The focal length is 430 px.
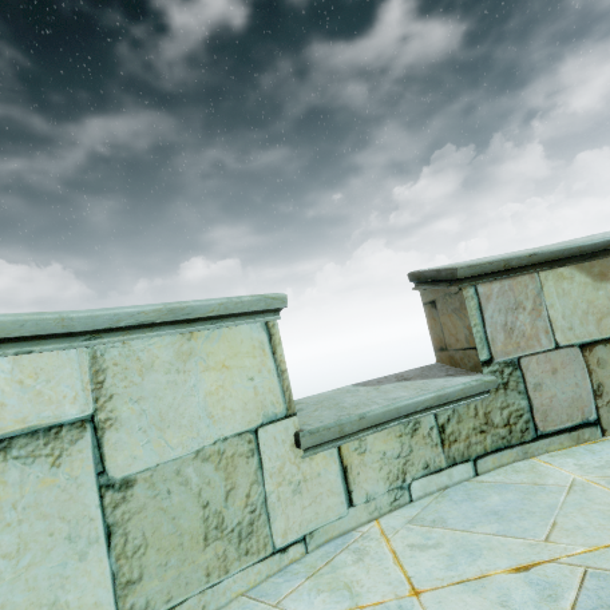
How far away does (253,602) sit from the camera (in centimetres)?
194

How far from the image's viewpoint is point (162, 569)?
1819 mm

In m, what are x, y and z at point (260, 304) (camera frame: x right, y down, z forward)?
(-0.25, 0.00, 2.37)

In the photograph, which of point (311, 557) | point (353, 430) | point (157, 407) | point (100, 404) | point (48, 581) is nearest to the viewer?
point (48, 581)

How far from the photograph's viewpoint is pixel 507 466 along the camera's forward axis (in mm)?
2971

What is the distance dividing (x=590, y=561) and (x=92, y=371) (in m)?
2.20

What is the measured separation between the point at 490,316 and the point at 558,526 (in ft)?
4.80

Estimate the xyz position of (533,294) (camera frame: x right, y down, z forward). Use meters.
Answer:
(1.69, -0.06, 3.20)

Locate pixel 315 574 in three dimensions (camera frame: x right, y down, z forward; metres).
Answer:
(0.05, 1.32, 2.07)

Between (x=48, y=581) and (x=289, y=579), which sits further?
(x=289, y=579)

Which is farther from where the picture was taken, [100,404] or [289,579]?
[289,579]

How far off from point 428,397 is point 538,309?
45.4 inches

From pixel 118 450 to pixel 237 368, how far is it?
0.69 metres

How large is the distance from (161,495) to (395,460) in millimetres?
1466

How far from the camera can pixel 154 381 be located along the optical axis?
1.97 meters

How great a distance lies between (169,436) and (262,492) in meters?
0.60

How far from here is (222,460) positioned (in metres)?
2.10

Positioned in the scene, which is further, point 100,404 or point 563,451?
point 563,451

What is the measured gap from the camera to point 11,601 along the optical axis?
55.6 inches

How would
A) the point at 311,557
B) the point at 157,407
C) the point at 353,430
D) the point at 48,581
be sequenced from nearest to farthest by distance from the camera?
the point at 48,581 < the point at 157,407 < the point at 311,557 < the point at 353,430

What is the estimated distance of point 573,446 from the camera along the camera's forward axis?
10.2ft

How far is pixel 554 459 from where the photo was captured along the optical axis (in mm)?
2913

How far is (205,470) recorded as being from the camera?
2.03 meters
